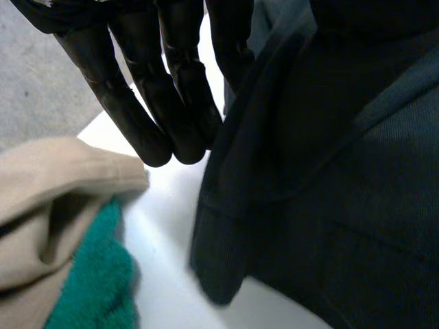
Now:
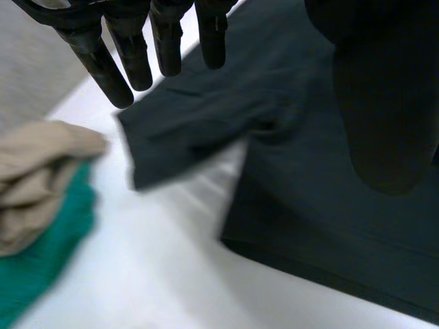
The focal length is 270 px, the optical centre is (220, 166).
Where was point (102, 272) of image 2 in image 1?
out of view
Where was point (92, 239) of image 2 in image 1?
out of view
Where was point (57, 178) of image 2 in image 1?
[63, 236]
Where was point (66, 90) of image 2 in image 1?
[85, 117]
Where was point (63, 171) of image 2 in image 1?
[75, 223]
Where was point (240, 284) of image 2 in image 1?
out of view
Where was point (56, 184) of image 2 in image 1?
[61, 248]
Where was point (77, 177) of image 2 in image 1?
[100, 231]
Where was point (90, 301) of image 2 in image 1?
out of view
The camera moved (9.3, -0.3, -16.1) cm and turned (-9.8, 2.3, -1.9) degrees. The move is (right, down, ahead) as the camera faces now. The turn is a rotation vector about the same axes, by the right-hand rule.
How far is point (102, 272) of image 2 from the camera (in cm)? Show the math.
In image 1: out of view, so can't triangulate
Depth by eye: about 27.3 cm
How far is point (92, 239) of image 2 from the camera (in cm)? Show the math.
In image 1: out of view, so can't triangulate
Depth by eye: about 30.2 cm
